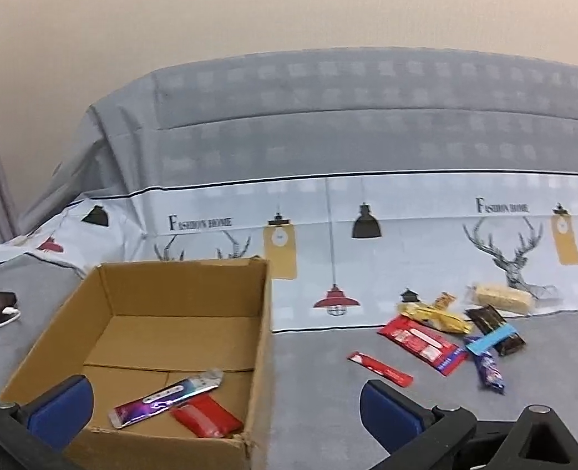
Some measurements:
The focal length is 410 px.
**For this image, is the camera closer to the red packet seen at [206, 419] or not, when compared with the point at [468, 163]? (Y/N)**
Y.

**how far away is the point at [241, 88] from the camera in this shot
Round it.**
31 inches.

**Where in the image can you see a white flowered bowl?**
Not found.

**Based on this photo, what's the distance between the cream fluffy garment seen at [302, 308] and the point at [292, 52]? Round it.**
Not in this picture.

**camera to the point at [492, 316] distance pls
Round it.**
25 inches.

